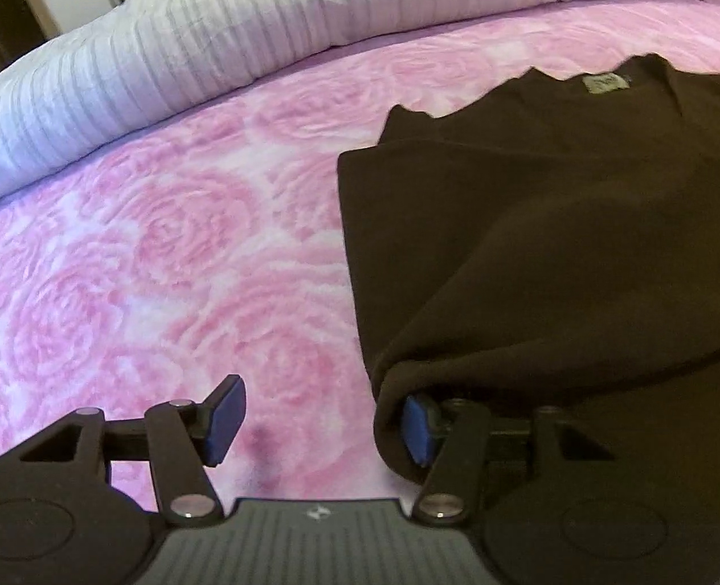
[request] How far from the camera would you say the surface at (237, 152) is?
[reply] ~0.326 meters
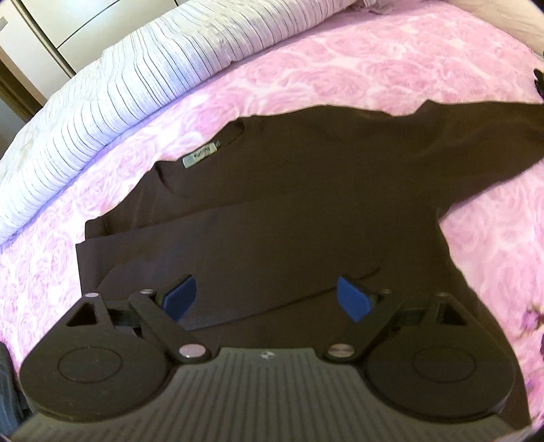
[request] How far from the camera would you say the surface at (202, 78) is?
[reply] ~0.466 meters
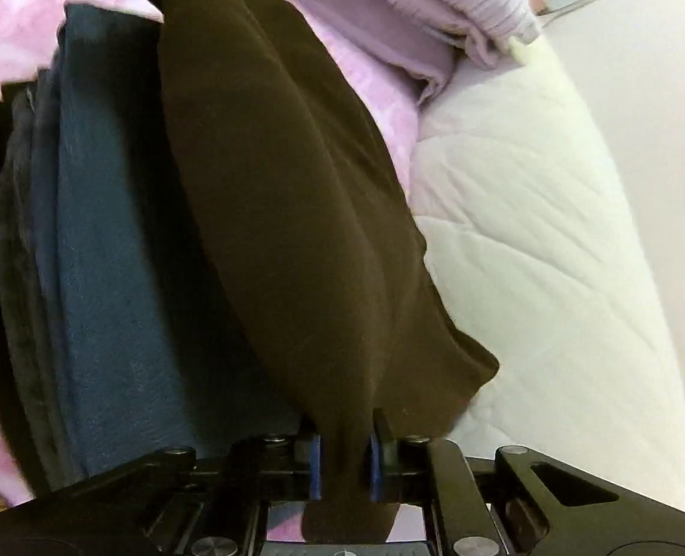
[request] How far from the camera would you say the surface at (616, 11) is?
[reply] ~0.998 meters
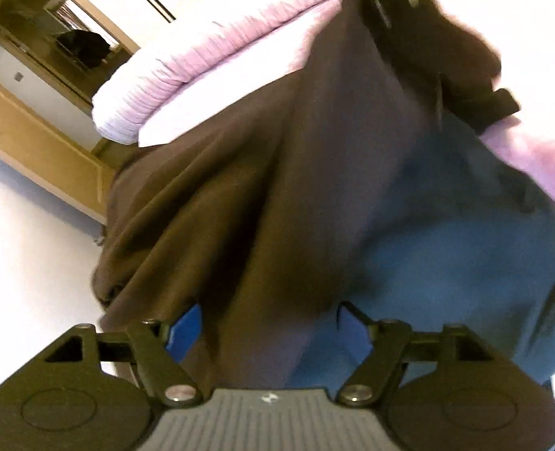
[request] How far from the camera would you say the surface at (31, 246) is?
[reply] ~0.958 meters
